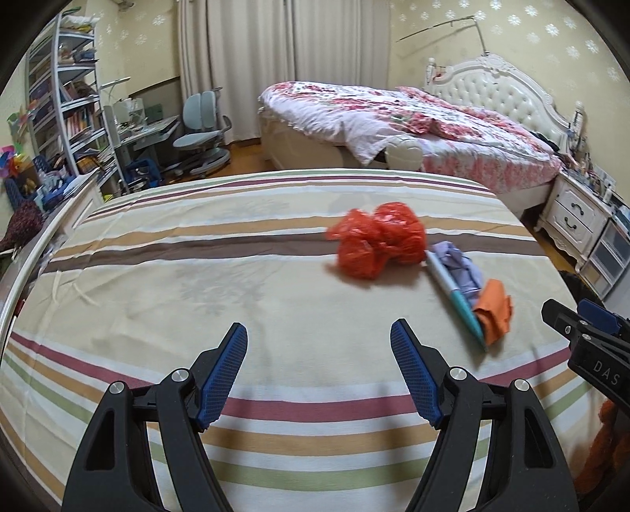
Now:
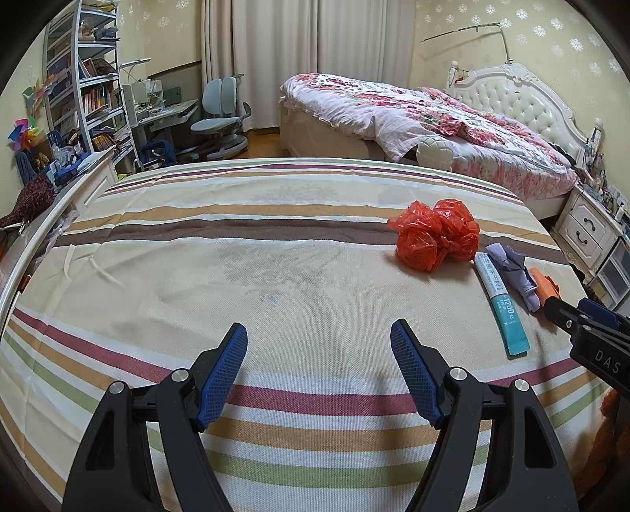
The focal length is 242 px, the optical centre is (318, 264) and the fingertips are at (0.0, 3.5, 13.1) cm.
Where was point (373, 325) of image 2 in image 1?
[306, 335]
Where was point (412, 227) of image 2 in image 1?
[348, 235]
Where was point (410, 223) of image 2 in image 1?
[346, 231]
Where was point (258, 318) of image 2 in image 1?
[204, 331]
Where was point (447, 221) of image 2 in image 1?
[386, 225]
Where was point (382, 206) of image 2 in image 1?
[331, 215]
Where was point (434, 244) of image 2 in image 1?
[370, 251]
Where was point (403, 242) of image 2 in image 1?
[342, 251]
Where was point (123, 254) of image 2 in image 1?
[100, 279]
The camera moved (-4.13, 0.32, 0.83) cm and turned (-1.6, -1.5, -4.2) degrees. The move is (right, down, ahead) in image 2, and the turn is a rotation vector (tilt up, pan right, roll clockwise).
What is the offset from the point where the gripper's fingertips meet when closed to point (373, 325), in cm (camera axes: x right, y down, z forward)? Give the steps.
Match in image 1: (306, 335)
Lens distortion: small
Without the rotation = (306, 335) rotated by (1.6, 1.5, 4.2) degrees = (308, 327)
Disparity in x = 308 - 373 = -65 px
Pixels from centre = 308 - 318 = -10 px
Depth = (focal length * move right - pixels from centre * move ahead) / disparity = (242 * (-4.13) - (-10) * 0.83) / (-65) = (-999.46 - (-8.3)) / (-65) = -991.16 / (-65) = 15.2 cm
Right of the camera ~ 3.6 cm
Down from the camera ~ 4.0 cm
Offset = (right, down, depth) - fingertips = (3.6, 4.0, 15.2) - (0.0, 3.5, 13.1) = (3.6, 0.5, 2.1) cm
Is that point where the fingertips would close? no
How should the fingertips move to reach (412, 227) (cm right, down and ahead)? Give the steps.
Match in image 1: (348, 235)
Lens distortion: too large to triangulate
Estimated depth ~ 16.8 cm
Right of the camera ~ 7.0 cm
Down from the camera ~ -2.8 cm
Offset = (right, down, depth) - fingertips = (7.0, -2.8, 16.8) - (0.0, 3.5, 13.1) = (7.0, -6.3, 3.7) cm
Is that point where the fingertips would close? no
